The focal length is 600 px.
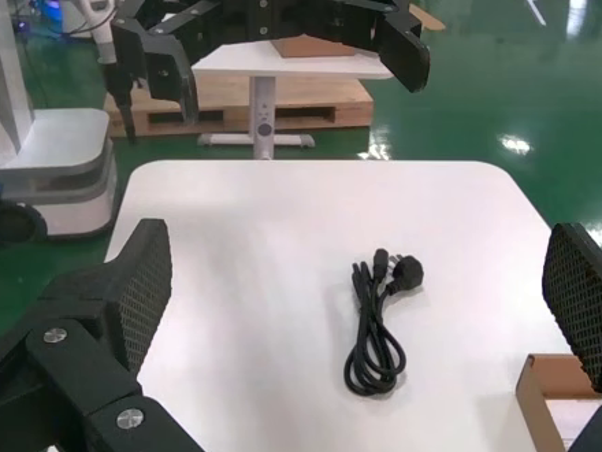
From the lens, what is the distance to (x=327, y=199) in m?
0.839

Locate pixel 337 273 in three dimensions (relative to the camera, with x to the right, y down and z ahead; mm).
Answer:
(44, 56, 712)

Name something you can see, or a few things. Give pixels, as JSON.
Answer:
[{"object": "power cord", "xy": [376, 322]}]

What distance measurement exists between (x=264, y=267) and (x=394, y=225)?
0.187 m

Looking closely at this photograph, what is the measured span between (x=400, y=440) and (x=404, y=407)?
0.035 m

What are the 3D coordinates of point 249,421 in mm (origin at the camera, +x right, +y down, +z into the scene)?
(-46, 177, 552)

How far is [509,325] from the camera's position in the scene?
0.646 meters

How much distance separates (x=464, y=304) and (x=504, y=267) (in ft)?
0.301

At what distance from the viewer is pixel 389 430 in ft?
1.771

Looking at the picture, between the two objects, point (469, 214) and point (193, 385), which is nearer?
point (193, 385)

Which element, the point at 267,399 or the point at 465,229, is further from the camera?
the point at 465,229

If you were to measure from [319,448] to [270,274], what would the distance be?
0.773 ft

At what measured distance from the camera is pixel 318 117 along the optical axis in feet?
8.568

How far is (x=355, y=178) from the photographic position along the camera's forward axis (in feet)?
2.894

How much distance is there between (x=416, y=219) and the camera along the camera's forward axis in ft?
2.620

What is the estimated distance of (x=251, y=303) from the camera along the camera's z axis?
26.50 inches

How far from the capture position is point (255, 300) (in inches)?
26.60

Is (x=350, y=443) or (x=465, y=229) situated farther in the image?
(x=465, y=229)
